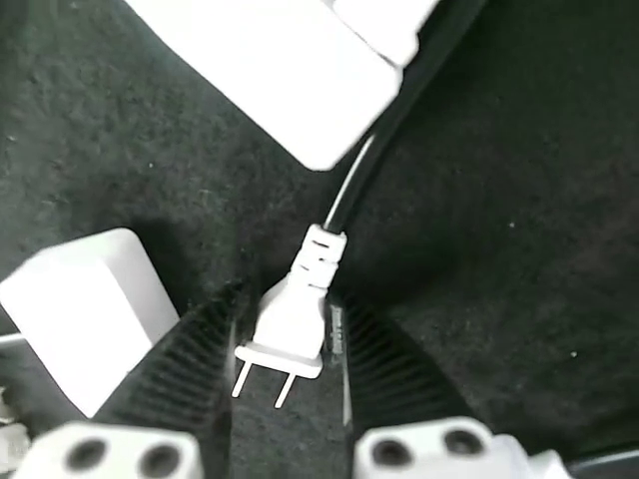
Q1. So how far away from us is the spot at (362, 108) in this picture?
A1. About 0.079 meters

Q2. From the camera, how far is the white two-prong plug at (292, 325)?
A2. About 0.114 meters

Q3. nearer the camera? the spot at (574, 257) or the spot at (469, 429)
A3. The spot at (469, 429)

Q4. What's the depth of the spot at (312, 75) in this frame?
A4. About 0.078 meters

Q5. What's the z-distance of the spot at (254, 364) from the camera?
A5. About 0.134 meters

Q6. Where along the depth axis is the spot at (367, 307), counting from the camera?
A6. About 0.114 meters

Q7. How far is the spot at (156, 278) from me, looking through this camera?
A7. About 0.122 meters

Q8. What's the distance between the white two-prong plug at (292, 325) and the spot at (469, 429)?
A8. About 0.050 meters

